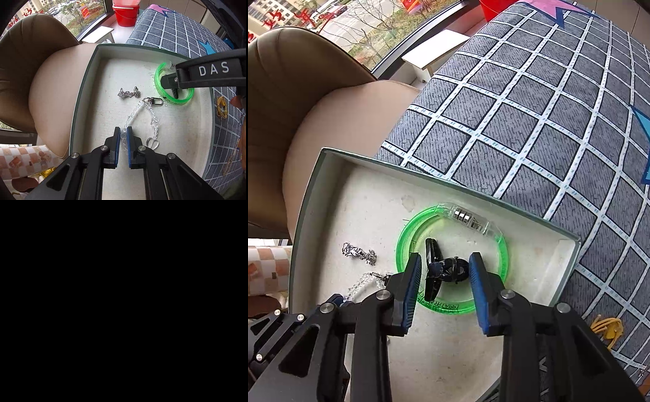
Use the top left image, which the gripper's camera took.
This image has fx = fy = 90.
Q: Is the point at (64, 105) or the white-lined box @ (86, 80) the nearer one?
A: the white-lined box @ (86, 80)
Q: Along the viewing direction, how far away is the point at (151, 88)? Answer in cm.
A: 14.5 cm
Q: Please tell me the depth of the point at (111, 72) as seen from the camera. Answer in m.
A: 0.156 m
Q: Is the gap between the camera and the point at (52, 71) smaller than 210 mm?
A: no
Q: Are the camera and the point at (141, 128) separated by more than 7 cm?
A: yes
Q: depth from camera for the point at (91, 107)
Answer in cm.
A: 14.2 cm
